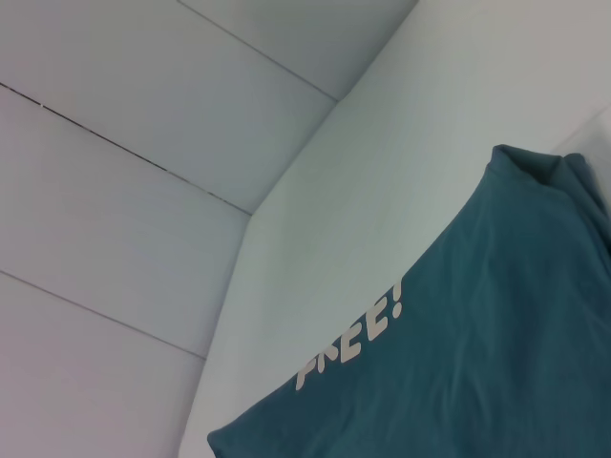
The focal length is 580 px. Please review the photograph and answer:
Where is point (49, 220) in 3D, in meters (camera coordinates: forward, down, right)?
(1.106, -0.021, -0.497)

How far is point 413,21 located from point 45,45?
66.2 centimetres

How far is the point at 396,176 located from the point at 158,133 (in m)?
0.679

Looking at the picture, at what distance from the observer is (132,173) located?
1.231 meters

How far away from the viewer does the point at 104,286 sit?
1.096 metres

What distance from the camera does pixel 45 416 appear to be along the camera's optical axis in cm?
93.1

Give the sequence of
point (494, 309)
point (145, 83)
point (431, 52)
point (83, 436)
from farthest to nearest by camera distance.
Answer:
1. point (145, 83)
2. point (83, 436)
3. point (431, 52)
4. point (494, 309)

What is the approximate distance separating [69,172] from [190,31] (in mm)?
386

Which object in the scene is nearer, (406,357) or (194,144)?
(406,357)

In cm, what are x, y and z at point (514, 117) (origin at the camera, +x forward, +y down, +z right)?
(49.0, -9.6, 17.1)

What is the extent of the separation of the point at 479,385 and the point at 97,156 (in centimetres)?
103.3

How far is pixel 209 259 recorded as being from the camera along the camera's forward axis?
123.5 centimetres

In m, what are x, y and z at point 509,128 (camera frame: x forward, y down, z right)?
(0.488, -0.087, 0.166)

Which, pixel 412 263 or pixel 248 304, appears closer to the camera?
pixel 412 263

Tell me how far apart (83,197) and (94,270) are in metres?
0.159

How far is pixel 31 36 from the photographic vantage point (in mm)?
1054

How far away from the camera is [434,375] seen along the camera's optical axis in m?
0.414

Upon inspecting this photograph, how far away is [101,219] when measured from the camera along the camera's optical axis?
1156mm

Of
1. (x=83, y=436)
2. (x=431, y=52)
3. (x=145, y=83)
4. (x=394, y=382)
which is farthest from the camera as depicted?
(x=145, y=83)

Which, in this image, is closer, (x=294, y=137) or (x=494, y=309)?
(x=494, y=309)

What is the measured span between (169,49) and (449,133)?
0.643 metres

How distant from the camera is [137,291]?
1123 mm

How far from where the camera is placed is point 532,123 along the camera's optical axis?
0.460 metres
